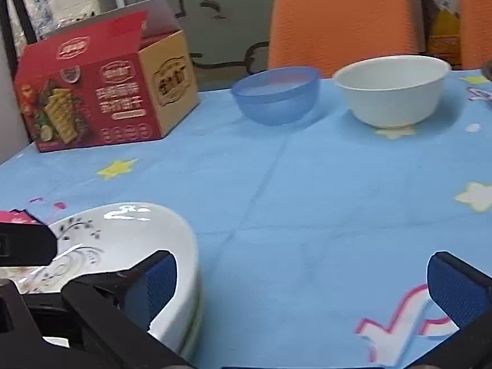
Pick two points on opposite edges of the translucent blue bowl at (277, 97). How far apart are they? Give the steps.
Real size ≈ 8.6 cm
Edge pixels: (237, 104), (318, 89)
Size in pixels = √((318 − 237)² + (104 − 89)²) = 82 px
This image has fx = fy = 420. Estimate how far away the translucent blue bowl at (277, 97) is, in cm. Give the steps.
Distance = focal length × real size ÷ size in pixels = 420 × 8.6 ÷ 82 = 44.0 cm
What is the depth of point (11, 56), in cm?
69.3
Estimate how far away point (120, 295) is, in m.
0.09
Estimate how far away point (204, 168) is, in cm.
39.5
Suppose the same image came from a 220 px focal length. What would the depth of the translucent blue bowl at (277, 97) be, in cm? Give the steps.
Distance = focal length × real size ÷ size in pixels = 220 × 8.6 ÷ 82 = 23.1 cm
